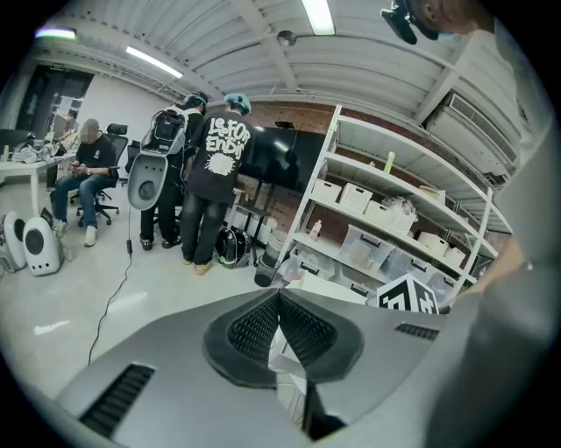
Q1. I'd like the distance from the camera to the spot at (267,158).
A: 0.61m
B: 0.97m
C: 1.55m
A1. C

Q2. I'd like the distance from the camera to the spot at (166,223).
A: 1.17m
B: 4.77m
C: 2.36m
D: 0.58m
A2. A

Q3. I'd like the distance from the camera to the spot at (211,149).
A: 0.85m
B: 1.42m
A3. A

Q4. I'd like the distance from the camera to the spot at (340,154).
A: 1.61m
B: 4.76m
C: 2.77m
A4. A

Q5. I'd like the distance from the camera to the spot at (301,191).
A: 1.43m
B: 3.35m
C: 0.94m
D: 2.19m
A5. A

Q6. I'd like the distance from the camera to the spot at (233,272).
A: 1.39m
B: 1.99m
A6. A

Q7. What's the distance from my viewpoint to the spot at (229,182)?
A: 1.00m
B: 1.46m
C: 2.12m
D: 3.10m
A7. A

